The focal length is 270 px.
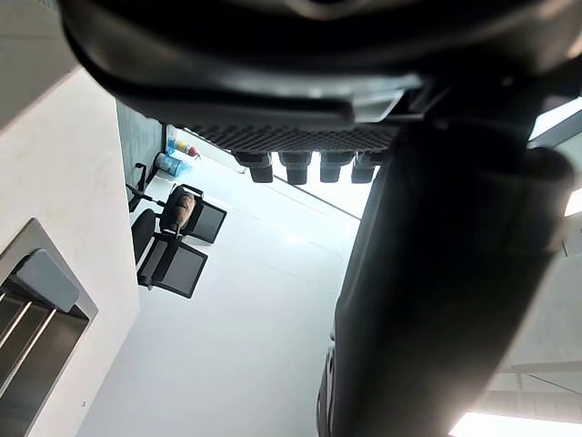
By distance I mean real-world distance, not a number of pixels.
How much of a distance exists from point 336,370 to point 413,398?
16mm

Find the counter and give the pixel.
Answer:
[65,181]

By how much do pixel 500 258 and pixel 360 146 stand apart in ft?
0.131

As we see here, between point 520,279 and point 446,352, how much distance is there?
0.018 m

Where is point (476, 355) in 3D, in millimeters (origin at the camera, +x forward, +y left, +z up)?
(51, -32, -23)

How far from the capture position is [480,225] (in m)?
0.044

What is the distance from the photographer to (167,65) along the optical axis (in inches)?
1.69

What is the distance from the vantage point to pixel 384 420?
56 mm

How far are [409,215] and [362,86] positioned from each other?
0.023 m

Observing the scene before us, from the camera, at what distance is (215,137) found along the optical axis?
6.4 cm

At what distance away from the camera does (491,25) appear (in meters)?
0.038

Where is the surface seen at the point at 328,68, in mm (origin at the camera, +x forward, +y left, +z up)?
(43, -4, 26)

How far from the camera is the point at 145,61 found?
0.043 metres

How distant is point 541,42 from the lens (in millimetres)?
39

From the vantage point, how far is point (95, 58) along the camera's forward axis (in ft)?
0.143
